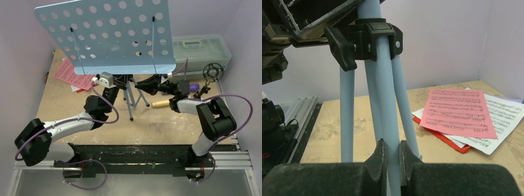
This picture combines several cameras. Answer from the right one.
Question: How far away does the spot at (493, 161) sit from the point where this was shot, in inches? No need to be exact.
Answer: About 16in

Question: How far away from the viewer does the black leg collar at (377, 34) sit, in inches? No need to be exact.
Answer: About 5in

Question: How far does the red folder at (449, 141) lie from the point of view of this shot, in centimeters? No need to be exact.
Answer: About 47cm

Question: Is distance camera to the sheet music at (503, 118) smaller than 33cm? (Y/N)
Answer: N

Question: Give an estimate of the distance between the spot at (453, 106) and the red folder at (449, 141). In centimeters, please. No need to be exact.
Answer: About 18cm

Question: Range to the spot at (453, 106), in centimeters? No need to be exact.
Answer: About 62cm

